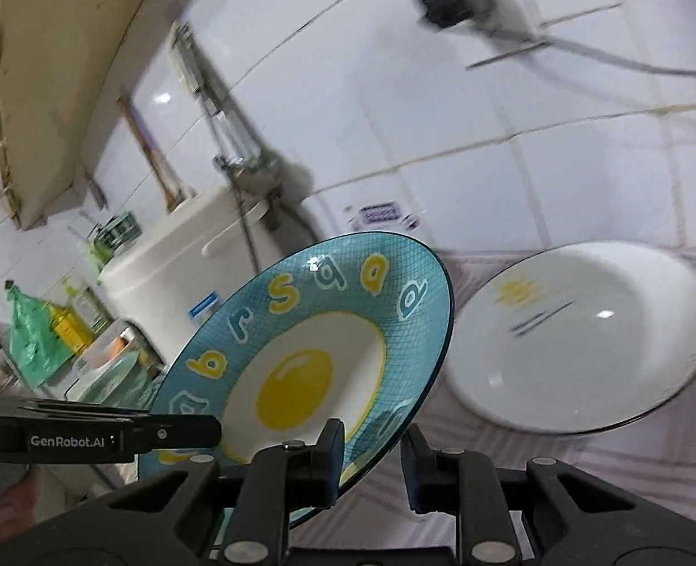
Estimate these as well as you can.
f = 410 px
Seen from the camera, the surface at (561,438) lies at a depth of 8 inches.
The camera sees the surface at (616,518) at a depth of 2 inches.
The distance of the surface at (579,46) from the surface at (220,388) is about 15 inches.
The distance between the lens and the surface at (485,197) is 17 inches.
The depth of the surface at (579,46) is 11 inches.
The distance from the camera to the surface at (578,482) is 3 inches.
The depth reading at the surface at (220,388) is 9 inches.
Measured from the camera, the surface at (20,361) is 50 inches away.
